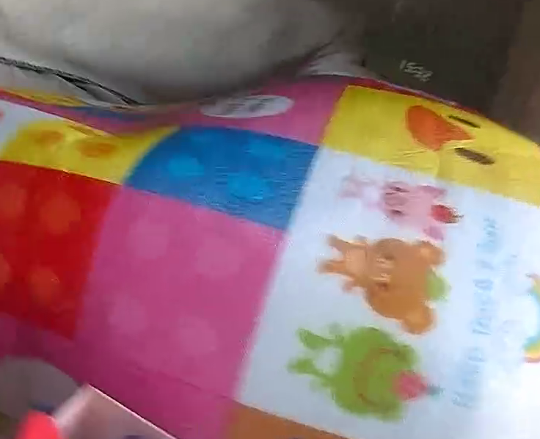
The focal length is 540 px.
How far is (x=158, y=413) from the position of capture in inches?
11.18

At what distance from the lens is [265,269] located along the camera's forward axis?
0.943 feet

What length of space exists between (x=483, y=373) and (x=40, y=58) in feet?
3.075

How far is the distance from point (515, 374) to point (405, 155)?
17.0 cm

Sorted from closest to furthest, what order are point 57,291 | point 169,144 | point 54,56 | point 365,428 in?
point 365,428, point 57,291, point 169,144, point 54,56

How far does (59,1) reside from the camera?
35.35 inches

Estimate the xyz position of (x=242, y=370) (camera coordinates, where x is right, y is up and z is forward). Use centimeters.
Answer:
(-1.4, -7.9, 27.9)

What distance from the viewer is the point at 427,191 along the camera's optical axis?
1.119ft

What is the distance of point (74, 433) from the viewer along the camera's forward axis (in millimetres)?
228

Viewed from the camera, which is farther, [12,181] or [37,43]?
[37,43]

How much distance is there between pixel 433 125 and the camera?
1.425ft

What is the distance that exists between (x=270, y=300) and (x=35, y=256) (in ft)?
0.471

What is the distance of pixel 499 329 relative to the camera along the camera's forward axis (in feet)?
0.913

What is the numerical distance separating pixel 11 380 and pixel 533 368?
30.7 cm

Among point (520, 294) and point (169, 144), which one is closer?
point (520, 294)

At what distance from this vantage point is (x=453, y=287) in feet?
0.944

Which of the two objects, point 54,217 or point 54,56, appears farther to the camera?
point 54,56

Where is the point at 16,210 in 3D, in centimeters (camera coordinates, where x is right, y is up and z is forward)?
(-15.5, 1.0, 31.1)

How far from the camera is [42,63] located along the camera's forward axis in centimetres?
93.5

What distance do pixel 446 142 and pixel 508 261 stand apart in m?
0.135

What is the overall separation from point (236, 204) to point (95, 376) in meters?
0.128

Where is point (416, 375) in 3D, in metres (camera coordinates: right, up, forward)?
(0.078, -0.079, 0.270)

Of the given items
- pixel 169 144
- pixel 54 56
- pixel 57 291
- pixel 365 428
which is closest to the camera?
pixel 365 428
